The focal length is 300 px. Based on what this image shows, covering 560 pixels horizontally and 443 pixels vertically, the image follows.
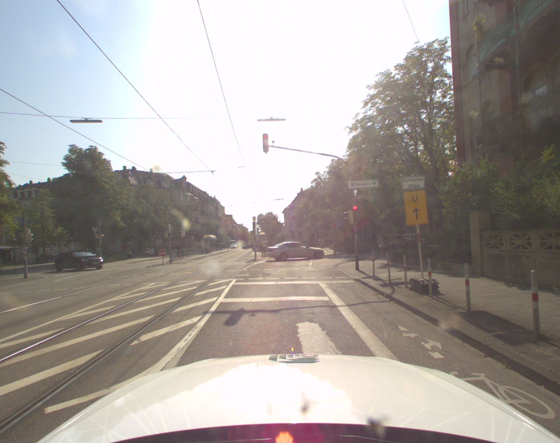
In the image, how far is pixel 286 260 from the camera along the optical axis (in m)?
23.8

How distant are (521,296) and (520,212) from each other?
7.88 feet

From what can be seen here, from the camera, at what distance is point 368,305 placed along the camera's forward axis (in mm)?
6867

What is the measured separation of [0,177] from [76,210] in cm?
740

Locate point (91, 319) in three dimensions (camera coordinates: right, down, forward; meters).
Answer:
(-4.01, 2.06, 6.48)

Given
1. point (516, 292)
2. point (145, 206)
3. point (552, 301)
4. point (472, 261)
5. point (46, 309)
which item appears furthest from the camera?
point (145, 206)

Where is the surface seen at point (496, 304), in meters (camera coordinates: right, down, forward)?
(4.31, 1.63, 5.80)

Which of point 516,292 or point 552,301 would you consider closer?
point 552,301

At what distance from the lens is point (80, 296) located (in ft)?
33.1

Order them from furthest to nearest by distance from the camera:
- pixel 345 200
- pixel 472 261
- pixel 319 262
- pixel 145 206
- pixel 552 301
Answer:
pixel 145 206 > pixel 345 200 > pixel 319 262 > pixel 472 261 > pixel 552 301

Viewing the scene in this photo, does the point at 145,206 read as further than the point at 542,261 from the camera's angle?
Yes

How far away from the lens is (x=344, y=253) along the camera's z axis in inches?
1260

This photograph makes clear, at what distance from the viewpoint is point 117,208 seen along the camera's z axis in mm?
41455

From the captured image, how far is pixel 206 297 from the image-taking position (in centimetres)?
855

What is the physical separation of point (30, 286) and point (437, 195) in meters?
19.3

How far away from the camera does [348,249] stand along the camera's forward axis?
103 feet

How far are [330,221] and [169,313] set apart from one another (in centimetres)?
2884

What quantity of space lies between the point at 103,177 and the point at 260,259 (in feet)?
76.7

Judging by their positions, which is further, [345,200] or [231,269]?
[345,200]

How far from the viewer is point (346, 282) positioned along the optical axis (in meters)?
10.8

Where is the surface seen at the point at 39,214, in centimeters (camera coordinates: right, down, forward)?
(-3815, -91, 4956)

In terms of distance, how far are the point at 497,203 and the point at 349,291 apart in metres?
5.03

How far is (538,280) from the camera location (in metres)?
7.14
